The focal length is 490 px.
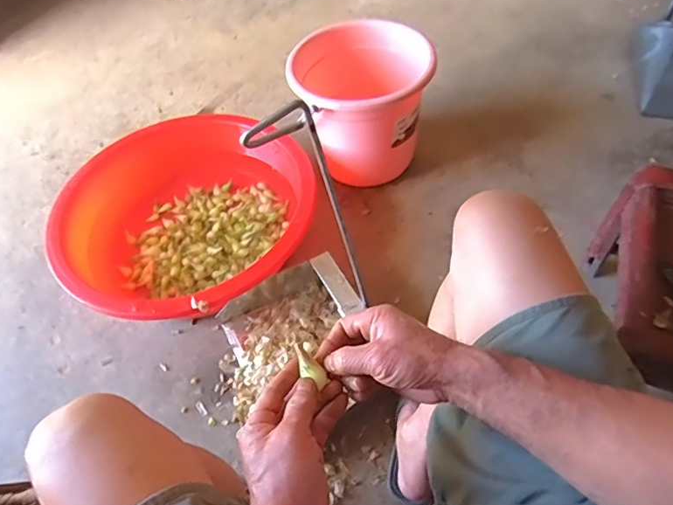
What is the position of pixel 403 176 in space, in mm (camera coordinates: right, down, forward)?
(171, -195, 1253)

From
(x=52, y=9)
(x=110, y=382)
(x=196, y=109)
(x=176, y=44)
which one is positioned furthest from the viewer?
(x=52, y=9)

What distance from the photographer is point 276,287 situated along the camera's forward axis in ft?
3.456

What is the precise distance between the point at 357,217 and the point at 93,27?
51.67 inches

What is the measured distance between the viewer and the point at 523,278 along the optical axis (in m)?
0.481

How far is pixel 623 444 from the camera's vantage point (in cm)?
34.3

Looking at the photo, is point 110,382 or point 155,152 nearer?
point 110,382

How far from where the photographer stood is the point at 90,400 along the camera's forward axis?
43.9 centimetres

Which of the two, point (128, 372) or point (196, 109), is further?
point (196, 109)

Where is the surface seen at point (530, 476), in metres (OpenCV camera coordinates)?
(0.160, 0.185, 0.403)

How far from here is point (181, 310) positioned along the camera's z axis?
2.902 ft

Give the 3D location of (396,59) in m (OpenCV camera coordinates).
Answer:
(0.143, -0.461, 1.175)

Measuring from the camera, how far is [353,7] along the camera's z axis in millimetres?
1811

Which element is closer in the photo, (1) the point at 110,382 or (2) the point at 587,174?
(1) the point at 110,382

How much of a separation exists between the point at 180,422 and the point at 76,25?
1583mm

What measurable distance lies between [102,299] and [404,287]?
0.591 m

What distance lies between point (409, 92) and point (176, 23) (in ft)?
3.806

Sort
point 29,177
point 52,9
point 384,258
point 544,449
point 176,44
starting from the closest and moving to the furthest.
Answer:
1. point 544,449
2. point 384,258
3. point 29,177
4. point 176,44
5. point 52,9

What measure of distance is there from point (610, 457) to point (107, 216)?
1.047 meters

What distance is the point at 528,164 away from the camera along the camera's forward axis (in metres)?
1.253

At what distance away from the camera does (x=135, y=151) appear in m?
1.147

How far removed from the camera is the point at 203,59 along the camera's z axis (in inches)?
64.27

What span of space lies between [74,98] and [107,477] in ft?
4.777
